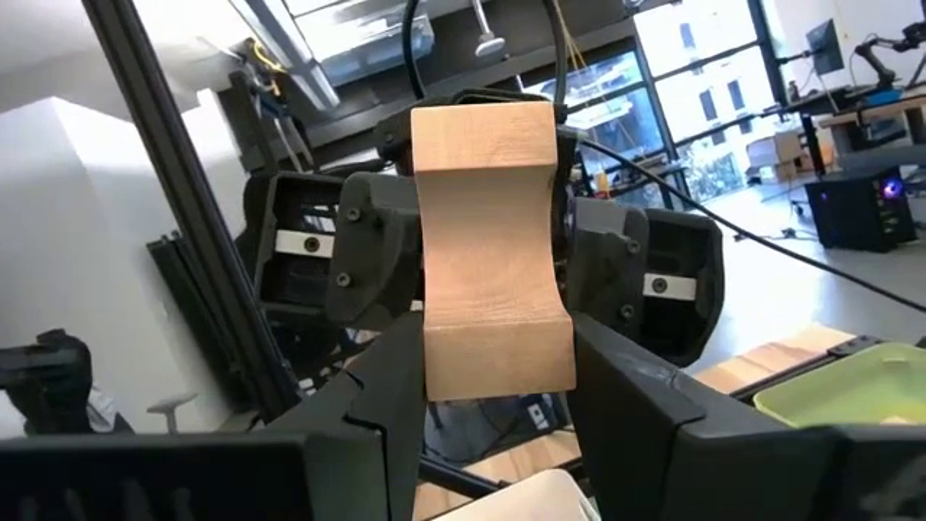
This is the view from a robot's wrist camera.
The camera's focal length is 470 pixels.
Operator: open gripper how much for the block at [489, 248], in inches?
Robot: 1.1in
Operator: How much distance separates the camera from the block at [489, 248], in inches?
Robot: 4.2in
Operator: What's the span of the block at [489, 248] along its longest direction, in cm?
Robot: 6.1cm
